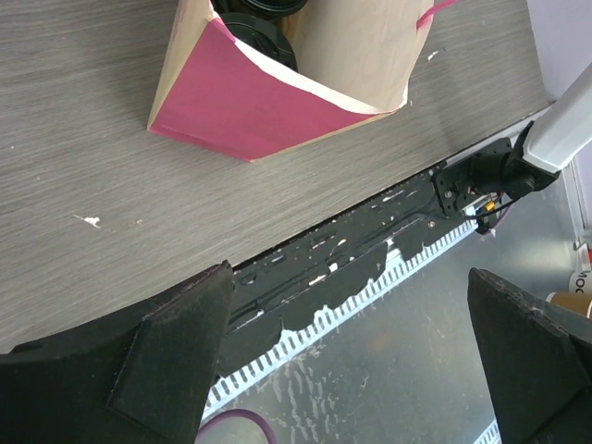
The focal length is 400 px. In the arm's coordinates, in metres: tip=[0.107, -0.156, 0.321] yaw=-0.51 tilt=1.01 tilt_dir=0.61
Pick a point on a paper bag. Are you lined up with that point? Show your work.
Paper bag: pixel (242, 106)
Where the gripper would land if lowered straight down: (176, 239)
Offset right in the image ≈ 0.002 m
Offset up in the image ≈ 0.092 m
Image right, in the arm's axes = (cos(yaw), sin(yaw)) = (cos(-0.51), sin(-0.51)) = (0.873, -0.488)
Image up, in the arm's axes = (-sin(yaw), cos(yaw)) = (0.488, 0.873)
Move = offset right × image right + offset up × image up = 0.002 × (0.873, -0.488) + 0.092 × (0.488, 0.873) = (0.047, 0.079) m
Goal = tip + move = (0.107, -0.156) + (0.047, 0.079) = (0.154, -0.077) m
Length of the move = √(0.047² + 0.079²) = 0.092 m
Lined up (within 0.02 m)? 0.092 ≥ 0.02, so no
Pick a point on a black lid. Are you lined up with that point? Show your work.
Black lid: pixel (251, 28)
Where the gripper would land if lowered straight down: (176, 239)
Offset right in the image ≈ 0.031 m
Offset up in the image ≈ 0.176 m
Image right, in the arm's axes = (cos(yaw), sin(yaw)) = (cos(-0.51), sin(-0.51)) = (0.873, -0.488)
Image up, in the arm's axes = (-sin(yaw), cos(yaw)) = (0.488, 0.873)
Move = offset right × image right + offset up × image up = 0.031 × (0.873, -0.488) + 0.176 × (0.488, 0.873) = (0.113, 0.139) m
Goal = tip + move = (0.107, -0.156) + (0.113, 0.139) = (0.220, -0.017) m
Length of the move = √(0.113² + 0.139²) = 0.179 m
Lined up (within 0.02 m)? 0.179 ≥ 0.02, so no
